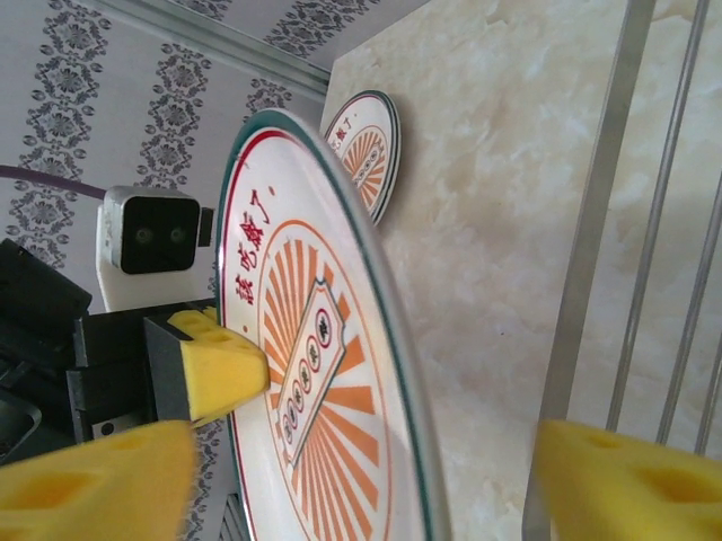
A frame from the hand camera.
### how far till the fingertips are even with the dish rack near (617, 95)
Something like 10 centimetres.

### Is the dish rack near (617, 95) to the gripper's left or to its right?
Right, judging by the image.

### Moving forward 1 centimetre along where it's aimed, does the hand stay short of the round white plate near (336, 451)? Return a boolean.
True

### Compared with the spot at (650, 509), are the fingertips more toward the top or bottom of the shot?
The fingertips are nearer the top of the shot than the spot at (650, 509).

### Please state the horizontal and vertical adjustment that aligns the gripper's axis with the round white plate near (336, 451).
1 centimetre left and 3 centimetres down should do it.

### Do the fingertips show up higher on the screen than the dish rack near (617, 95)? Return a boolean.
False.

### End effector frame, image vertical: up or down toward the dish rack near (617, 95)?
Up.

